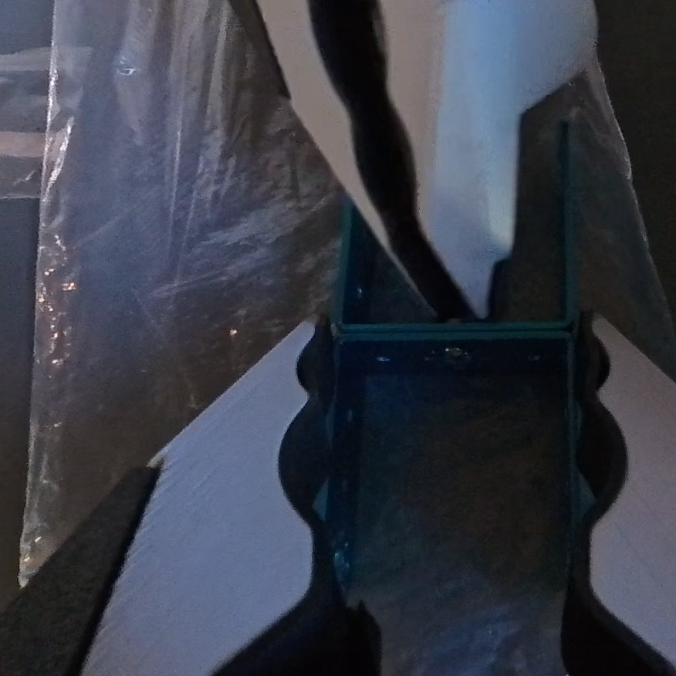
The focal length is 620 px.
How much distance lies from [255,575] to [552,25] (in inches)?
4.93

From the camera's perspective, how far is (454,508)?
0.150 m

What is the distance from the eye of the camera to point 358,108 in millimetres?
139

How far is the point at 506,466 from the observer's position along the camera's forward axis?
0.150 meters

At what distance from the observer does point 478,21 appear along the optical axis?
10.8 cm

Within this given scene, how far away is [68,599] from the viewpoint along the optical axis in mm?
77

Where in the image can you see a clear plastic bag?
(168,138)

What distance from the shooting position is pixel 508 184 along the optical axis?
0.125m

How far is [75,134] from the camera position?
0.755ft

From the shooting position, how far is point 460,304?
0.477 ft

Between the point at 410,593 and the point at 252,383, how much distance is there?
0.230 feet

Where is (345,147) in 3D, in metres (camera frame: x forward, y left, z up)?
(0.143, -0.003, 0.042)

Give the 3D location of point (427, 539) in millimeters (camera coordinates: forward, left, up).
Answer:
(149, -23, -50)

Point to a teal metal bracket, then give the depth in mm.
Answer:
(453, 443), 156 mm

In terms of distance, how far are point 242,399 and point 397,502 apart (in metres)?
0.063
